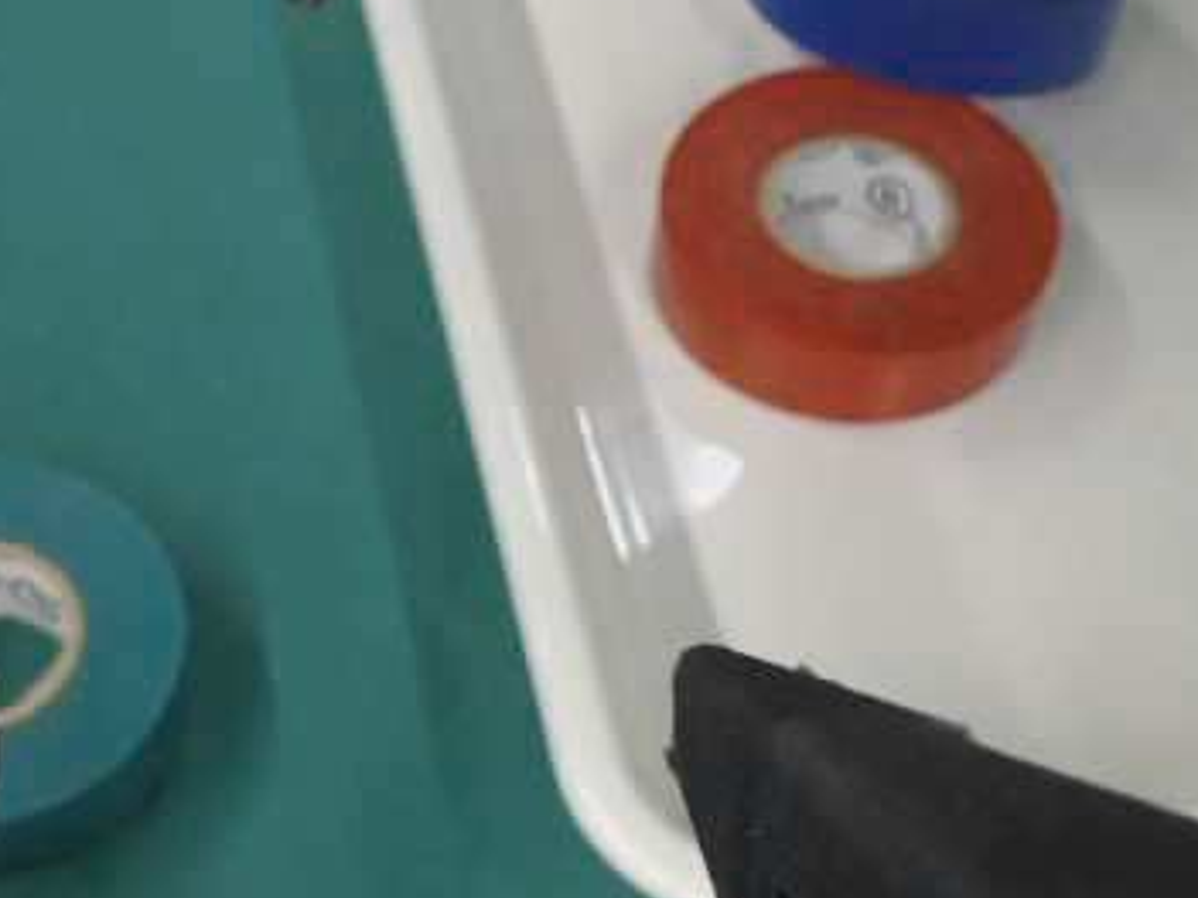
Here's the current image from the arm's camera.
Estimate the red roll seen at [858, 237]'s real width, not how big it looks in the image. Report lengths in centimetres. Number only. 7
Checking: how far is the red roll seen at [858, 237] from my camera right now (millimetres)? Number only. 420
